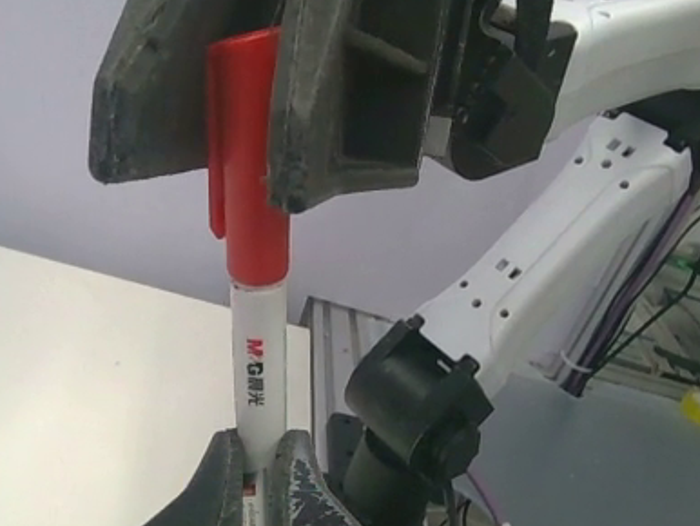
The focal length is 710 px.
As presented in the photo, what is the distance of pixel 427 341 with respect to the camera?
45.2cm

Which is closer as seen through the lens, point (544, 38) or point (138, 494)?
point (544, 38)

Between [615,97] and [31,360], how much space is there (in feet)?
1.48

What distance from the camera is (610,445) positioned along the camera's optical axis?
0.74 metres

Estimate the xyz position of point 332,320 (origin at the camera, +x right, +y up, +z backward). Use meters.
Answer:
(-0.019, -0.062, -0.751)

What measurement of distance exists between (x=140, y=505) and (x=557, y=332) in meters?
0.52

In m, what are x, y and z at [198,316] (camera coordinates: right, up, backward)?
(-0.148, -0.053, -0.680)

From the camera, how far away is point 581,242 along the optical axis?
44.4cm

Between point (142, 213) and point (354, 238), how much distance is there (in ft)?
0.72

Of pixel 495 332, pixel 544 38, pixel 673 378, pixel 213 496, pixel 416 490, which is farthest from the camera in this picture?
pixel 673 378

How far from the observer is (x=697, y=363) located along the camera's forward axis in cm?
98.5

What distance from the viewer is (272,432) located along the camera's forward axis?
12.9cm

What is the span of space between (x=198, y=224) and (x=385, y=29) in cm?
59.4

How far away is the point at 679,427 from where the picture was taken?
2.716ft

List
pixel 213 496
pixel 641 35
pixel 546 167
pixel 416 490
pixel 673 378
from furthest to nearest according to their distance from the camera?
pixel 673 378 → pixel 546 167 → pixel 416 490 → pixel 641 35 → pixel 213 496

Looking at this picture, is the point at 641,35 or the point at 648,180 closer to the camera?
the point at 641,35

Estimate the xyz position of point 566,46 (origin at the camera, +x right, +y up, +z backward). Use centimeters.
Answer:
(9.1, 9.0, -31.1)

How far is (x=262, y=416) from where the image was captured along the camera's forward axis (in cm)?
12.8

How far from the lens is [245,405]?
5.03 inches

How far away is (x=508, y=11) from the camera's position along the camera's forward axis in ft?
0.94

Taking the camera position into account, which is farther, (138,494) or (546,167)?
(546,167)

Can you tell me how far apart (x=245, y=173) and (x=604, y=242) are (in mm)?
381

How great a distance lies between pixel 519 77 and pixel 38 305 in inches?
19.33
